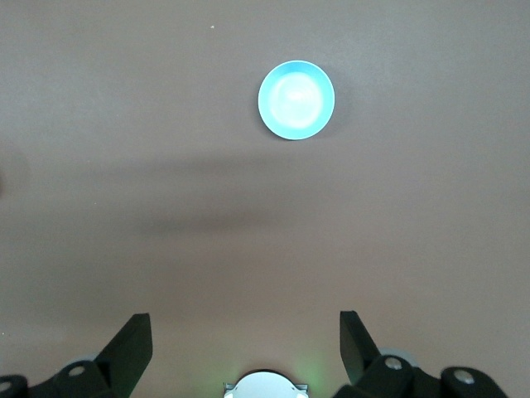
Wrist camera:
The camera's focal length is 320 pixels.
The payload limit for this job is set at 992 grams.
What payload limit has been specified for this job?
The specified payload limit is 992 grams.
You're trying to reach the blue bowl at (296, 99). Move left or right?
right
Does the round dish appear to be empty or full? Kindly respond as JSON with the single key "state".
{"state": "empty"}
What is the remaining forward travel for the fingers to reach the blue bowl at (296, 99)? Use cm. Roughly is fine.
40
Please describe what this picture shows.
The picture shows a small, round, light blue bowl on a plain greyish-brown surface, with two black gripper fingers and a pale rounded part at the bottom edge.
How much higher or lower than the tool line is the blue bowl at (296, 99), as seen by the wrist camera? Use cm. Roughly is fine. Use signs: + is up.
+18
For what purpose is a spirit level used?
A spirit level is used to check whether a surface is horizontal or vertical.
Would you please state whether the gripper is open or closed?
The gripper is open.
